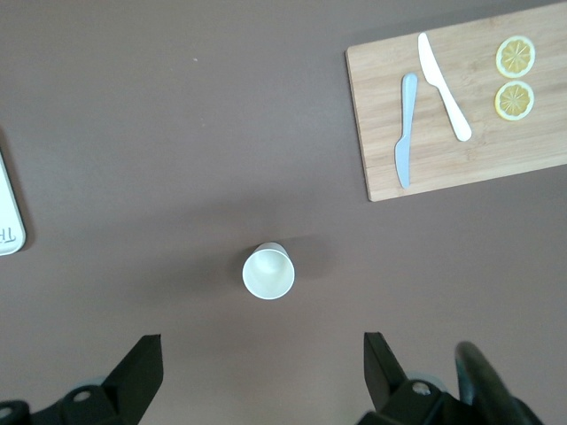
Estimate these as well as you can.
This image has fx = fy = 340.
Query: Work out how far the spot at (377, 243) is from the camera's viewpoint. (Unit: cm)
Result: 57.4 cm
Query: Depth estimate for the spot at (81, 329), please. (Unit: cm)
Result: 59.8 cm
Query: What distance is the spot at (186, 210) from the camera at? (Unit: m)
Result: 0.563 m
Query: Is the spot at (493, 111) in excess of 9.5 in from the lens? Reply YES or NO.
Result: YES
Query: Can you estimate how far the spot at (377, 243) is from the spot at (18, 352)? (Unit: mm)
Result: 661 mm
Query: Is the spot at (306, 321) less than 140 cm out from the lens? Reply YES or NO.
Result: YES
